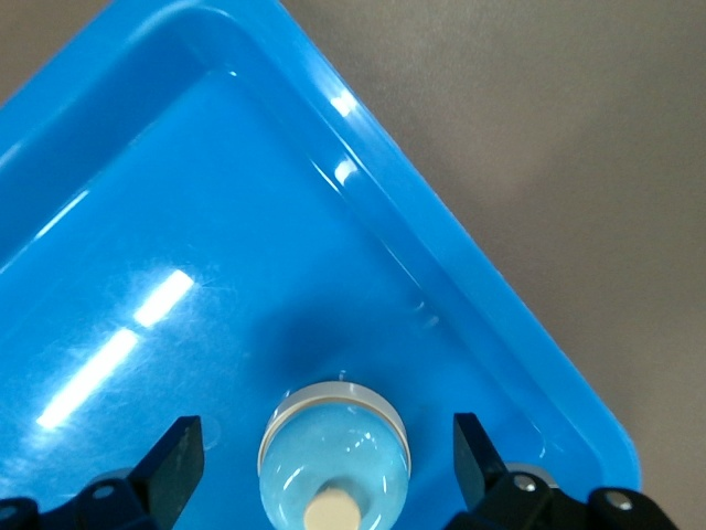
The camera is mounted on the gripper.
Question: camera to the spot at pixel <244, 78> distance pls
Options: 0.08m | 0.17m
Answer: 0.17m

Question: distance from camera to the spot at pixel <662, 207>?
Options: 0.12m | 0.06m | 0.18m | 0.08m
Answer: 0.18m

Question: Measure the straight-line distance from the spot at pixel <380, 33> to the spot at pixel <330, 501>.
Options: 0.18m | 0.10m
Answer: 0.18m

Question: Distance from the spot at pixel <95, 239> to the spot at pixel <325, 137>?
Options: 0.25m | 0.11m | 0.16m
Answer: 0.11m

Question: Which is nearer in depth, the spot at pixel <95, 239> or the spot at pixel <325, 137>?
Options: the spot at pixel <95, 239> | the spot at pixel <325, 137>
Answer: the spot at pixel <325, 137>

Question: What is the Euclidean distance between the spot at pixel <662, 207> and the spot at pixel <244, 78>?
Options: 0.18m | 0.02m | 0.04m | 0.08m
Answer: 0.18m

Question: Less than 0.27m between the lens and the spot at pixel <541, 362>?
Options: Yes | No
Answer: Yes

